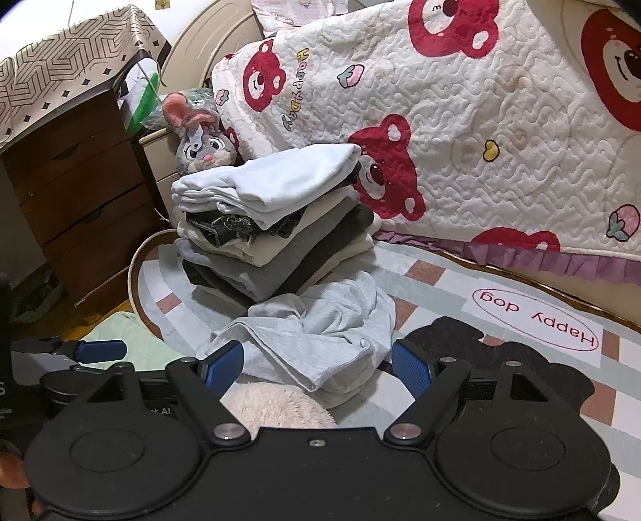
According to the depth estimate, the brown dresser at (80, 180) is 534 mm from the camera.
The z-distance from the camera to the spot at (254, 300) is 508 mm.
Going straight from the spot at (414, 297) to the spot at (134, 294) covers 651 mm.
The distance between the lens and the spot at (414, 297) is 531 mm.
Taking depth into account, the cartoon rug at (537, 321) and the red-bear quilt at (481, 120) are 366 mm apart.
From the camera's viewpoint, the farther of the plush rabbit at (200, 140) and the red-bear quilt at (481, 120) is the plush rabbit.
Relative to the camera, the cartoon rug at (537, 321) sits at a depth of 417 mm.
